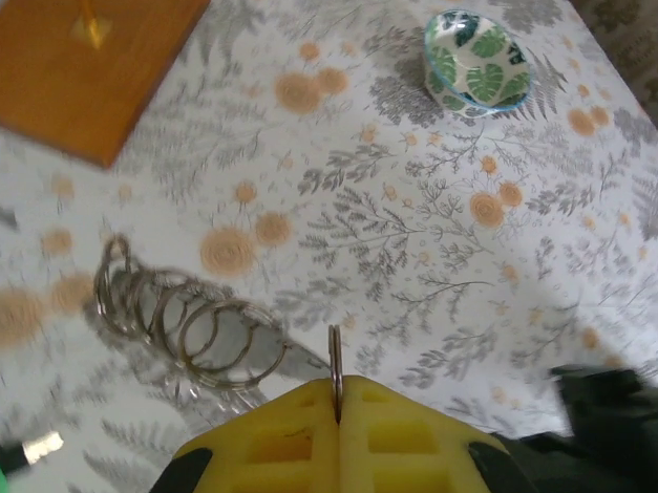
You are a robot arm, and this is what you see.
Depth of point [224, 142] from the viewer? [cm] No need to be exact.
35 centimetres
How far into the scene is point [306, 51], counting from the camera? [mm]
410 millimetres
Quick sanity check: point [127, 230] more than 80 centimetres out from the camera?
no
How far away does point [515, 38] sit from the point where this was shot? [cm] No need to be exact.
52 centimetres
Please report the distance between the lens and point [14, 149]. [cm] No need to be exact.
30 centimetres
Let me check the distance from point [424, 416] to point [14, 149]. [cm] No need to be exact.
35 centimetres
